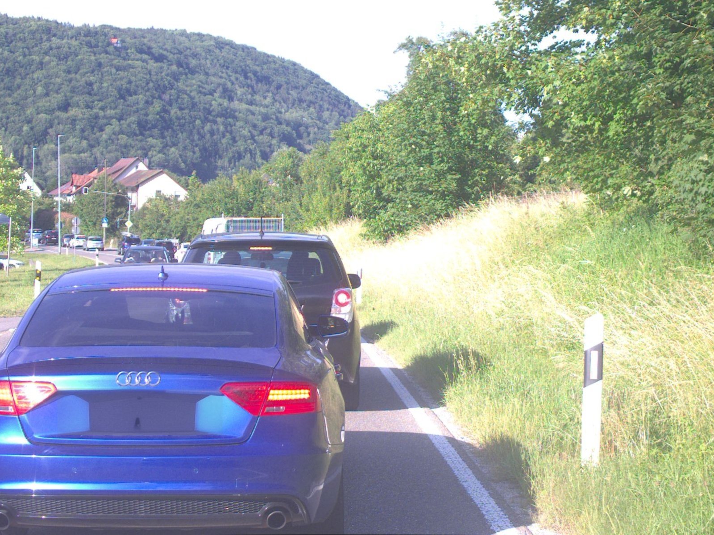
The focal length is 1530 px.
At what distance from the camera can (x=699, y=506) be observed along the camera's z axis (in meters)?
7.85

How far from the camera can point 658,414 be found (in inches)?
407

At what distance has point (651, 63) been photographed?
2393 cm

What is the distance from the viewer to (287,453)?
658cm

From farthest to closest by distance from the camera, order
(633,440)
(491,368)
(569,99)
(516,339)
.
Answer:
(569,99) > (516,339) > (491,368) > (633,440)

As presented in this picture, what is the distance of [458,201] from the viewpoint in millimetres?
57561

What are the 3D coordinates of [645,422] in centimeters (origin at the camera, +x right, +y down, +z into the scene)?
(197, 105, 1049)

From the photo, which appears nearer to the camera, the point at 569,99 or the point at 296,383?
the point at 296,383

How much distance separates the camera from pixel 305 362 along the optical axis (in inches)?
275

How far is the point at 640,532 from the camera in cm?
759

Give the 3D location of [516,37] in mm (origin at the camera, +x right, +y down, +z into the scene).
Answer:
(2842, -4063, 27218)

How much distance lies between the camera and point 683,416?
1130 cm

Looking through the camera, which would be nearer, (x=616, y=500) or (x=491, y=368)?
(x=616, y=500)

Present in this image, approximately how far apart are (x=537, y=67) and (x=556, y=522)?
19763mm

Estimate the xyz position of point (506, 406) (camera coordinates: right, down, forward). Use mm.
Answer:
(1217, 1130, 12489)

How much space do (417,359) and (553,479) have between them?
1005cm

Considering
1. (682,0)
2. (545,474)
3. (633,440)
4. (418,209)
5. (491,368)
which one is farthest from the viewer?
(418,209)

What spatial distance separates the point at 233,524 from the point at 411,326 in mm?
18624

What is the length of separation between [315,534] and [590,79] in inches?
680

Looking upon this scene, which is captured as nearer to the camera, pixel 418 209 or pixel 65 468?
pixel 65 468

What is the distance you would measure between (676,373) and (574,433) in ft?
6.76

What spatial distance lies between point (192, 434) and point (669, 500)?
284cm

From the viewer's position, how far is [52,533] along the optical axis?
286 inches
